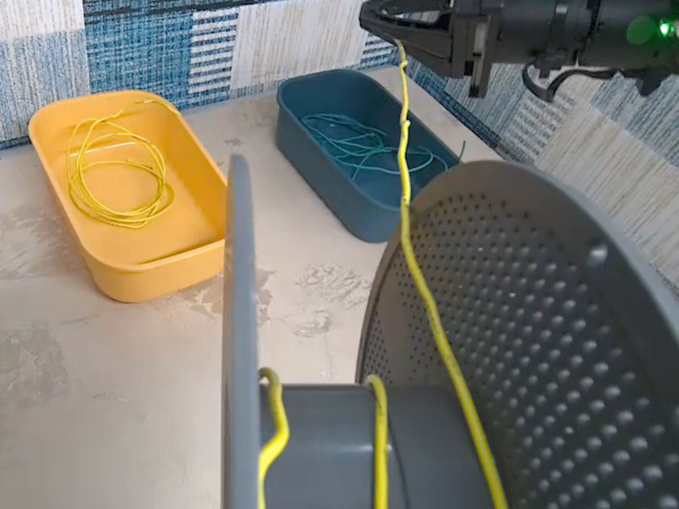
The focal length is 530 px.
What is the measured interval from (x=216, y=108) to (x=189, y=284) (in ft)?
1.115

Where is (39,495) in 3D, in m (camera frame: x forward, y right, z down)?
(0.361, -0.230, 0.172)

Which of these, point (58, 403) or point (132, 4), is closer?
point (58, 403)

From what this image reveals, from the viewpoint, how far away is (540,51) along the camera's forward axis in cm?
40.5

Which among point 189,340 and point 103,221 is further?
point 103,221

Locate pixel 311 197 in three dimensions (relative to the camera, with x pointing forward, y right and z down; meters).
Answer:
(0.678, -0.041, -0.064)

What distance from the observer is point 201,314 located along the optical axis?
1.691ft

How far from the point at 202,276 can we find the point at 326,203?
205mm

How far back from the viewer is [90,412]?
416mm

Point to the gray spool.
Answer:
(590, 469)

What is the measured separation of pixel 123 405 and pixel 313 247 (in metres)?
0.279

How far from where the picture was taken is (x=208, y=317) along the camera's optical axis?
51.5cm

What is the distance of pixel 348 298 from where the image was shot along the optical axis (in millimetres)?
589

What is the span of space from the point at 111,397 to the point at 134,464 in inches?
2.42

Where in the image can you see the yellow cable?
[442,339]

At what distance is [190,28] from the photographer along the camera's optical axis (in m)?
0.694

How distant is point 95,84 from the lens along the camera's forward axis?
645 millimetres

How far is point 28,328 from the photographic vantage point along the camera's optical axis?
17.53 inches

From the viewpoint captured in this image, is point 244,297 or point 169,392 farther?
point 169,392
